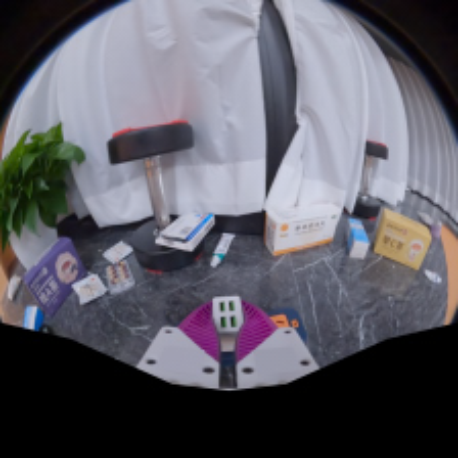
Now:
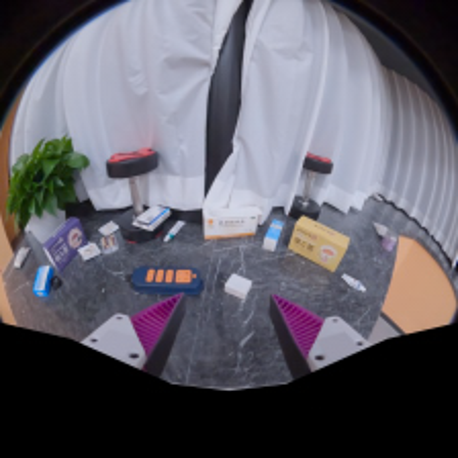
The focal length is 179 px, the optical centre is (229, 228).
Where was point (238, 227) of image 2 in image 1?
[316, 233]
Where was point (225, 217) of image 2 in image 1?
[303, 219]
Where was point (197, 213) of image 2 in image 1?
[257, 218]
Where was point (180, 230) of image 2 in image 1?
[231, 246]
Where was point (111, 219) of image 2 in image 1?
[121, 239]
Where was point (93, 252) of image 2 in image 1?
[94, 290]
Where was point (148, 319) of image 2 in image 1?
on the gripper
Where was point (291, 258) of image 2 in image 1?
[382, 264]
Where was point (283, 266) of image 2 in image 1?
[380, 276]
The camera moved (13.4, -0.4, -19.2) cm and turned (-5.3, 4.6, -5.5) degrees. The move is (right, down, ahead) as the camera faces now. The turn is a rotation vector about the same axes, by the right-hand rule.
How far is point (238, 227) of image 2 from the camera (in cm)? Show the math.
In image 1: (316, 233)
Lens distortion: too large to triangulate
Depth by eye ~ 56.7 cm
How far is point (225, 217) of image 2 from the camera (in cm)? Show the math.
In image 1: (303, 219)
Lens distortion: too large to triangulate
Depth by eye ~ 53.7 cm
